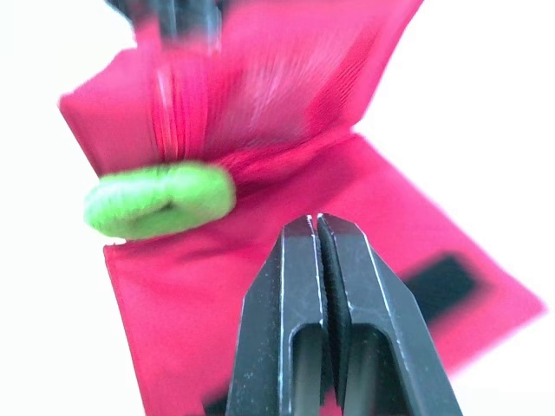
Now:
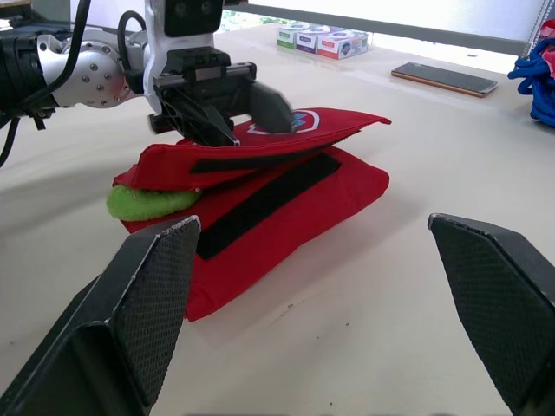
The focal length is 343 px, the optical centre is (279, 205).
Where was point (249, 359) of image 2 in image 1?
out of view
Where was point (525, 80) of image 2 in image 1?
out of view
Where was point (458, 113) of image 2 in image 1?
out of view
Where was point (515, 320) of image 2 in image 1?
on the gripper
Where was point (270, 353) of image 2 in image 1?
out of view
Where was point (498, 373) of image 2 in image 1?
on the gripper
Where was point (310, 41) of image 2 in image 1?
out of view
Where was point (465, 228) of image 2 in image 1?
on the gripper
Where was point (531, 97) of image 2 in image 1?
out of view
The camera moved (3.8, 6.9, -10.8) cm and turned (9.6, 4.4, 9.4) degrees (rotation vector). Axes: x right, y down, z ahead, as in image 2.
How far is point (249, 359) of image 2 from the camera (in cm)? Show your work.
In image 1: out of view, so can't triangulate
Depth by eye ~ 19.4 cm
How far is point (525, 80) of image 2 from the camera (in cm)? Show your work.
In image 1: out of view, so can't triangulate
Depth by eye ~ 43.0 cm
